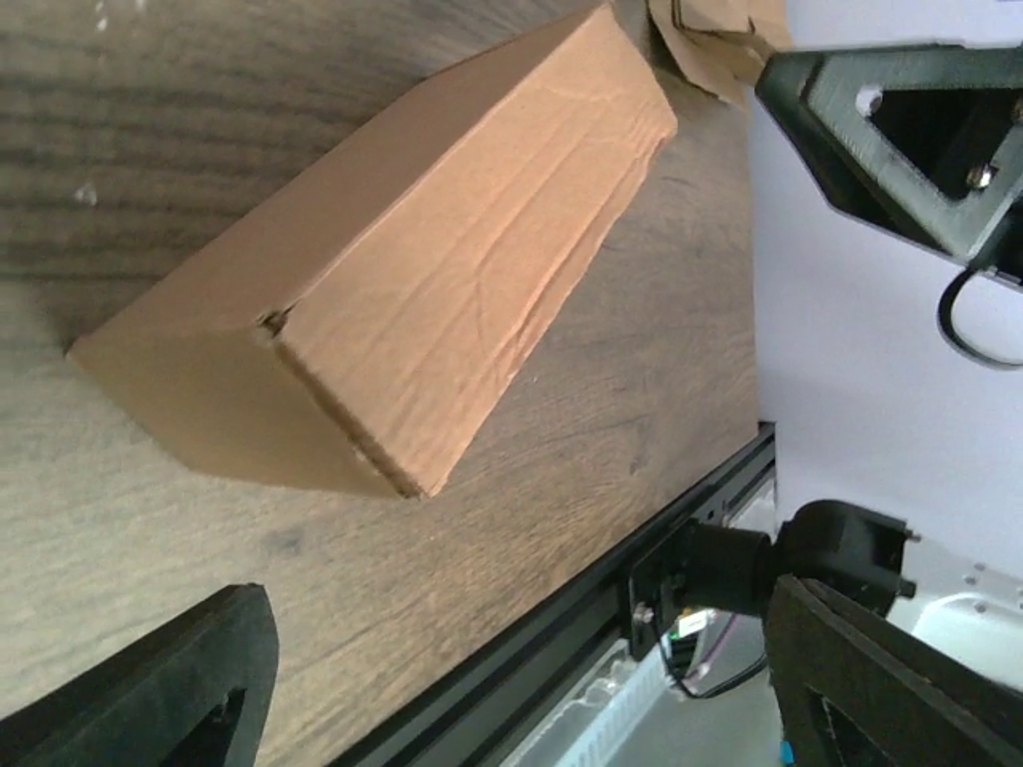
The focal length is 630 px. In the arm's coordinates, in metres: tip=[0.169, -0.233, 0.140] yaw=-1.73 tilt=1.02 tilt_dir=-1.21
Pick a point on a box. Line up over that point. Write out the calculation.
Box: pixel (336, 347)
Where the gripper would land: (130, 518)
Offset right in the image ≈ -0.001 m
Offset up in the image ≈ 0.043 m
Image right, in the arm's axes = (cos(yaw), sin(yaw)) = (cos(-1.73), sin(-1.73)) = (-0.159, -0.987)
Image up, in the arm's axes = (-sin(yaw), cos(yaw)) = (0.987, -0.159)
Move = offset right × image right + offset up × image up = -0.001 × (-0.159, -0.987) + 0.043 × (0.987, -0.159) = (0.043, -0.006) m
Target = tip + move = (0.169, -0.233) + (0.043, -0.006) = (0.212, -0.239) m
Distance to move = √(0.043² + (-0.006)²) = 0.043 m
Lined up already (within 0.02 m)? 0.043 ≥ 0.02, so no
